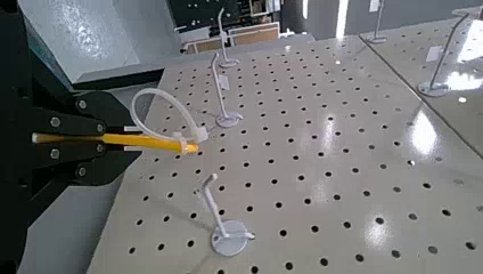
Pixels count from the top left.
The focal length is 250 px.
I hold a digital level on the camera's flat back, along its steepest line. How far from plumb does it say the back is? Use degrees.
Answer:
43
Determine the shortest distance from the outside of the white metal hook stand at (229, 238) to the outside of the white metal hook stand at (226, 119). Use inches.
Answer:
5.7
